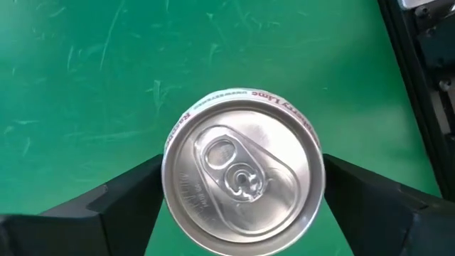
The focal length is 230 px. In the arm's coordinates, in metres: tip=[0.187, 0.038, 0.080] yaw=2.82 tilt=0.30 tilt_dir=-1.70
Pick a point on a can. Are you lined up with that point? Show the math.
Can: at (244, 173)
Going straight down, the gripper lands at: (248, 166)
Error right in the picture: about -0.003 m
Error up in the picture: about 0.002 m
Picture right, in the arm's axes = (cos(yaw), sin(yaw)) = (cos(2.82), sin(2.82)) = (-0.949, 0.316)
Picture up, in the arm's axes = (-sin(yaw), cos(yaw)) = (-0.316, -0.949)
Move = error right * picture right + error up * picture up = -0.003 * (-0.949, 0.316) + 0.002 * (-0.316, -0.949) = (0.002, -0.003) m
Target = tip + move = (0.187, 0.038) + (0.002, -0.003) = (0.189, 0.035) m
Distance to move = sqrt(0.002^2 + (-0.003)^2) = 0.004 m
Lined up (within 0.02 m)? 0.004 < 0.02, so yes
